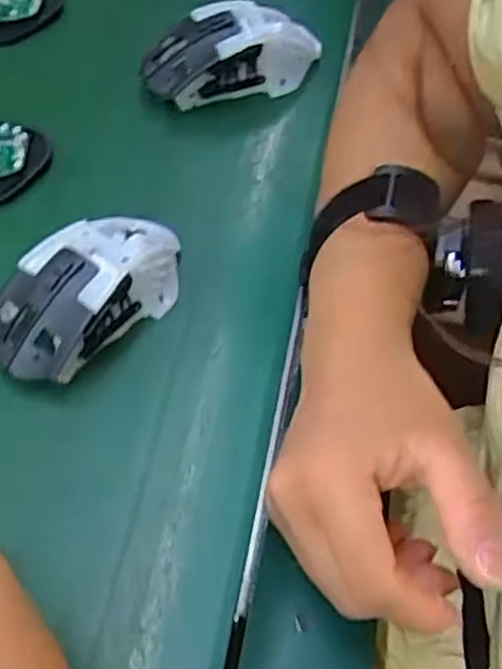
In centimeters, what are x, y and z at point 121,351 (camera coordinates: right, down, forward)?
(-6.6, 0.9, 36.6)

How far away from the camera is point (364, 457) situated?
0.802ft

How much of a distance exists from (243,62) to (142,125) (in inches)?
2.87

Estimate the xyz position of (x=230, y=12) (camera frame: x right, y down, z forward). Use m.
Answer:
(-0.014, -0.196, 0.468)

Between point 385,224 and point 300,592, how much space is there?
0.539 ft

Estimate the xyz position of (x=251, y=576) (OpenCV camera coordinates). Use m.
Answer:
(0.000, 0.102, 0.293)

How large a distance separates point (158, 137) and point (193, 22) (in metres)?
0.071

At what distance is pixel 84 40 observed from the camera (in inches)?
21.49

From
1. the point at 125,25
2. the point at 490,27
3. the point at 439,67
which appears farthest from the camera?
the point at 125,25

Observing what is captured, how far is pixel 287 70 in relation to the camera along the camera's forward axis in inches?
18.83

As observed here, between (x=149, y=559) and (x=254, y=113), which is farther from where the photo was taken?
(x=254, y=113)

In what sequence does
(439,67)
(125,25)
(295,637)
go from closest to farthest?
(295,637) < (439,67) < (125,25)

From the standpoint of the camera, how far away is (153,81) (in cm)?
46.5

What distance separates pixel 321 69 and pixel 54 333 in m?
0.269

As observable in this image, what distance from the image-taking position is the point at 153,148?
46.6 centimetres

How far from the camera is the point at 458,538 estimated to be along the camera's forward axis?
0.227 m

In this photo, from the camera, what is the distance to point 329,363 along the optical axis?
0.965 ft

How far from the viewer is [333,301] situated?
31.9 cm

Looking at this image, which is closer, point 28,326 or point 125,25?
point 28,326

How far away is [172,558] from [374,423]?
110mm

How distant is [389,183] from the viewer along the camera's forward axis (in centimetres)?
34.8

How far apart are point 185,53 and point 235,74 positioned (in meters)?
0.033
